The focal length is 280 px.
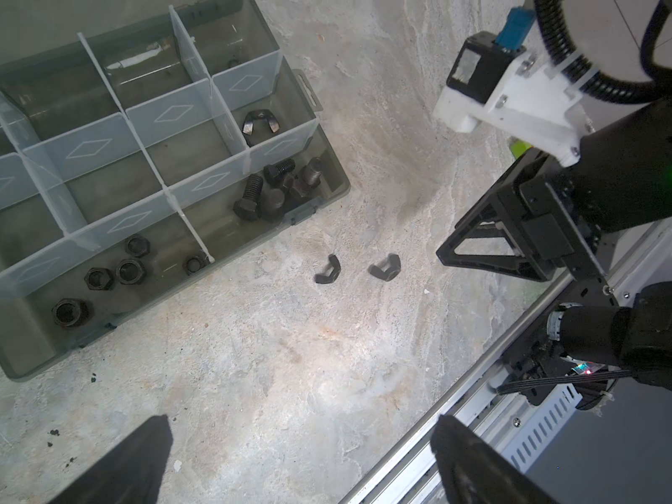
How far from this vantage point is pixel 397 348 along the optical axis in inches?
12.54

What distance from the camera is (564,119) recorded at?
18.7 cm

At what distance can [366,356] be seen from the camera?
304 millimetres

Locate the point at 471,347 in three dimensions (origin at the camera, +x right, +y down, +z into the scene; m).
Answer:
(0.159, 0.109, 0.354)

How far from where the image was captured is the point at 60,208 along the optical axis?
0.604 ft

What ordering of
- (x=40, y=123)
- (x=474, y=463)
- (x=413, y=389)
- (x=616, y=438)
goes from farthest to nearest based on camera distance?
(x=616, y=438)
(x=413, y=389)
(x=40, y=123)
(x=474, y=463)

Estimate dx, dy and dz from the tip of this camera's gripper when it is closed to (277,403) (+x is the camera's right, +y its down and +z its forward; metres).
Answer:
(-0.047, 0.085, 0.172)

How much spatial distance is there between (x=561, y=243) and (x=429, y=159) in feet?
0.666

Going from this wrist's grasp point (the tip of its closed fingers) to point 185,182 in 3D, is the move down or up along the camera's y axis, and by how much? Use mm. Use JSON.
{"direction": "up", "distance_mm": 104}

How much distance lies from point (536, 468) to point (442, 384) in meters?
0.159

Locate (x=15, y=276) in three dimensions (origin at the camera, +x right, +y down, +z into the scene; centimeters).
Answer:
(-21.9, 1.5, 16.7)

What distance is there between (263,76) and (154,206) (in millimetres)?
152

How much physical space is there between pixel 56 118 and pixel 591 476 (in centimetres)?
70.4

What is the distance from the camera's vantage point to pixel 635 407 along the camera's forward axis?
430mm

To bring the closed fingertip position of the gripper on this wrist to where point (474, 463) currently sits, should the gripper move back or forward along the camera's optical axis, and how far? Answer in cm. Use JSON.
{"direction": "back", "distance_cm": 1.9}

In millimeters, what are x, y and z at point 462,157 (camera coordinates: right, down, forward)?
(157, -111, 383)

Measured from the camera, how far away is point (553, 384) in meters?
0.375

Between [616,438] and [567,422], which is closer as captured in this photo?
[567,422]

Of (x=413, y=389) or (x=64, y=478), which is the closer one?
(x=64, y=478)

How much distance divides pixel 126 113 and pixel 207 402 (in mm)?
235

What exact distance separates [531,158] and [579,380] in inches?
12.55

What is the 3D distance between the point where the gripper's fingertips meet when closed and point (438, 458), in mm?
43

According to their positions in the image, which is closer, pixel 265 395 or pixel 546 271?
pixel 546 271

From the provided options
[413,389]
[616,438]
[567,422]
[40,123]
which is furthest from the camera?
[616,438]

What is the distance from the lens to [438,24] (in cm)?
39.8

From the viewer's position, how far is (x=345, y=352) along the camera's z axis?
0.296 metres

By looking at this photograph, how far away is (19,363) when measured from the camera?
0.171 m
